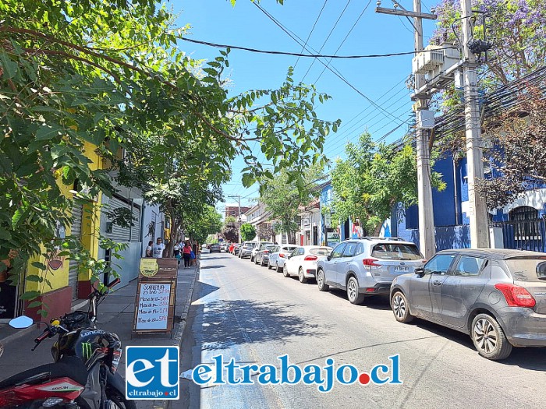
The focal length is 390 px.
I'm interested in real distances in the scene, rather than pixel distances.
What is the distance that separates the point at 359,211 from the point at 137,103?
14918 mm

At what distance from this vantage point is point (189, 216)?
47.8 ft

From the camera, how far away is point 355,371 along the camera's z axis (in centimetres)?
521

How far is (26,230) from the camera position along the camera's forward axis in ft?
11.7

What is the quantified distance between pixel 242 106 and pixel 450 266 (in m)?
4.63

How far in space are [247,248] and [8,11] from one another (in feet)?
118

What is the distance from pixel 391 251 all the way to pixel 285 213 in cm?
2175

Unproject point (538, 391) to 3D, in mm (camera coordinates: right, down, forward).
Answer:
(3080, 2171, 4555)

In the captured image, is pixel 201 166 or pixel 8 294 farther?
pixel 8 294

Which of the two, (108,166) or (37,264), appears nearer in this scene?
(37,264)

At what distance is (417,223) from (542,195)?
302 inches

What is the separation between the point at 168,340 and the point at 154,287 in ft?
3.06

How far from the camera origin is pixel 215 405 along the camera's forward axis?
4.29 meters

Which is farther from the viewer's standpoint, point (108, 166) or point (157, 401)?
point (108, 166)

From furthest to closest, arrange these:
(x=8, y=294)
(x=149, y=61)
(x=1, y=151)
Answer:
(x=8, y=294)
(x=149, y=61)
(x=1, y=151)

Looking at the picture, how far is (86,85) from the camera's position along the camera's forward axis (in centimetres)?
286

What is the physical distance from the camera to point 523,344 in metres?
5.34

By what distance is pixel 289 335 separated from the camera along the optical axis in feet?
23.7

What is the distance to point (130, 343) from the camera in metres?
6.38

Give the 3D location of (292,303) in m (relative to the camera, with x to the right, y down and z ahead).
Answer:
(0.55, 2.75, 10.91)

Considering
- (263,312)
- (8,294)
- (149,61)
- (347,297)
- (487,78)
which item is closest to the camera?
(149,61)

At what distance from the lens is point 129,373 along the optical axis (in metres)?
4.46

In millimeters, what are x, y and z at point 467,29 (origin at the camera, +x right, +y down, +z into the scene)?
(5454, -4897, 11008)
